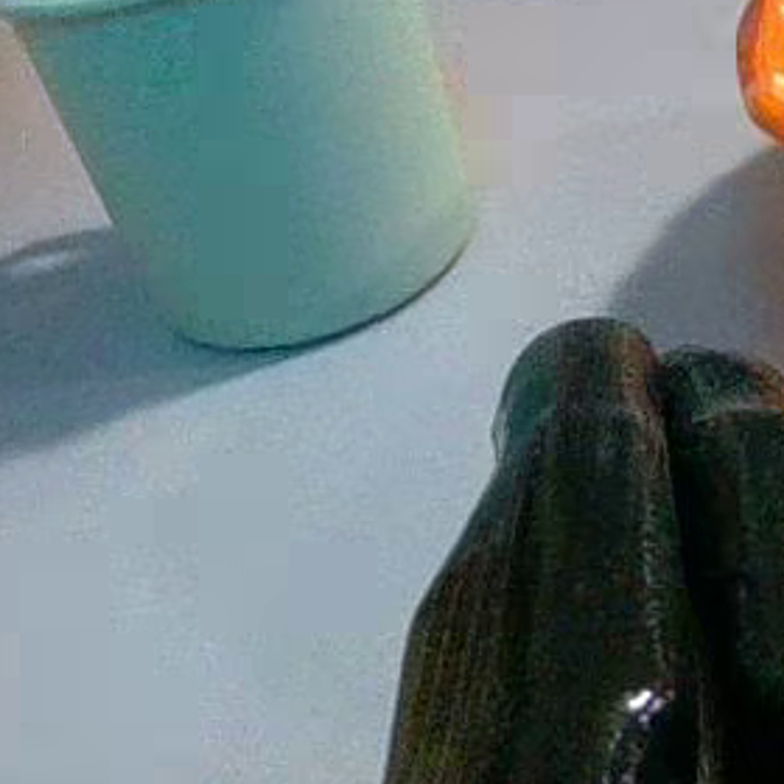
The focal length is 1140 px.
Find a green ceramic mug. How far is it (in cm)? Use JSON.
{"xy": [231, 46], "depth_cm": 20.1}
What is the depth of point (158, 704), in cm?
16.1
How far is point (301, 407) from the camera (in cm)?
21.6
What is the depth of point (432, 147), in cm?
23.6
